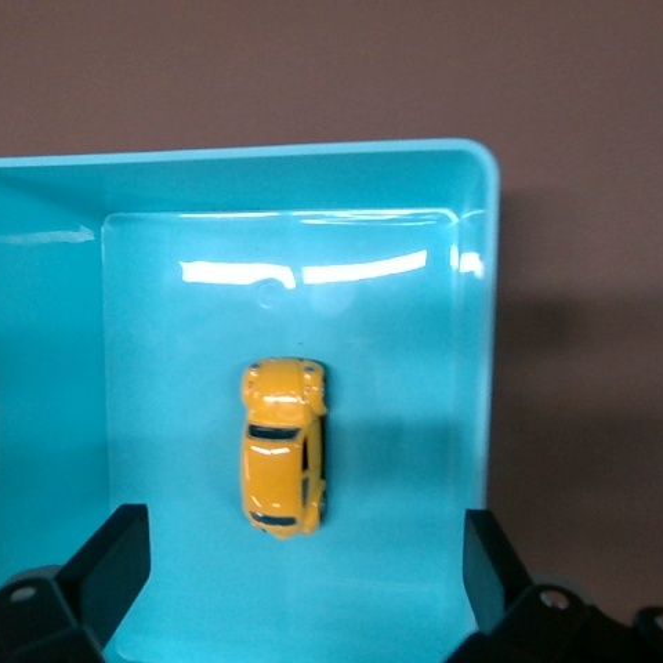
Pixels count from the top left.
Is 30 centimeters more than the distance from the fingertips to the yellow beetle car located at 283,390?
yes
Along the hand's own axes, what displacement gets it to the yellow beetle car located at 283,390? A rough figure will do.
The fingertips will meet the yellow beetle car located at 283,390 after a gripper-frame move of 0.02 meters left, 0.02 meters up and 0.13 meters forward.
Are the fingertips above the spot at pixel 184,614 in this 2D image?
Yes.
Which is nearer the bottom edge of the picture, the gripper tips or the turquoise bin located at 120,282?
The gripper tips are closer to the bottom edge than the turquoise bin located at 120,282.
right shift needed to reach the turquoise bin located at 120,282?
no
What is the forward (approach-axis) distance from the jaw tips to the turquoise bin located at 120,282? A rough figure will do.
To be level with the turquoise bin located at 120,282, the gripper must still advance 0.18 meters.
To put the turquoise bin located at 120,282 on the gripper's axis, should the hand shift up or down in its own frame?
In the gripper's own frame, the vertical direction toward the turquoise bin located at 120,282 is up.
